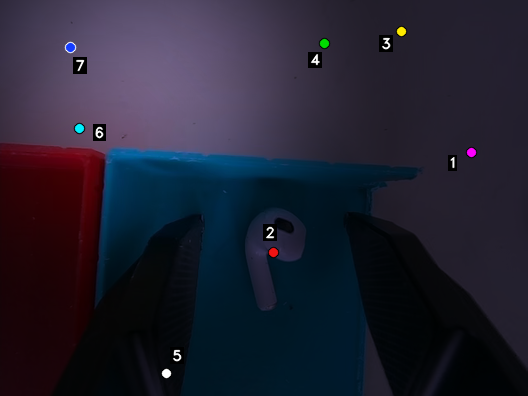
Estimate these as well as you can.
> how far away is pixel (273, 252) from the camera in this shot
It's roughly 9.7 centimetres from the lens.
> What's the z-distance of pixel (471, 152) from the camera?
I'd estimate 11.8 centimetres.
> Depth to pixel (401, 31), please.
11.6 centimetres from the camera.
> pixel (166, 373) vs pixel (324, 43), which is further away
It would be pixel (324, 43).
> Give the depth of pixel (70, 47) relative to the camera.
Close to 10.7 centimetres.
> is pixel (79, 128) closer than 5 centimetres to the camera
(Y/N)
N
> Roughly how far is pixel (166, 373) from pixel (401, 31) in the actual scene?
Best guess: 12.9 centimetres.
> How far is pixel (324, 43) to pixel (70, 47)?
Around 8.7 centimetres.
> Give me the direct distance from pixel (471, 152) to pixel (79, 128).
Just about 13.7 centimetres.
